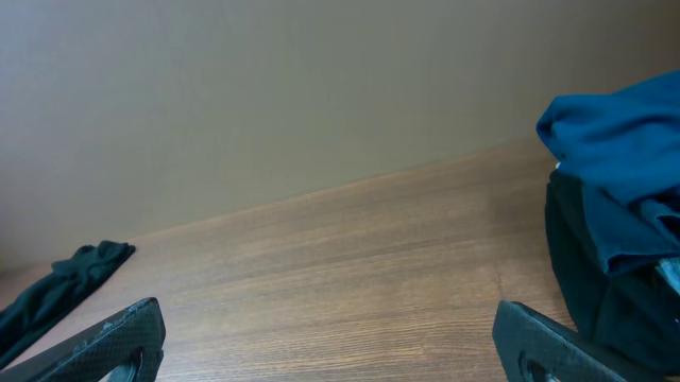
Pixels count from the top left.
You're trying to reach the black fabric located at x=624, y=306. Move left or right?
right
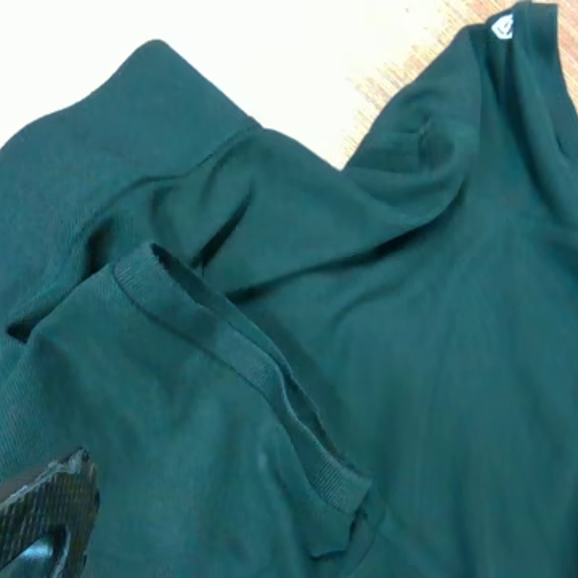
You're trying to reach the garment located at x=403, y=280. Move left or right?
right
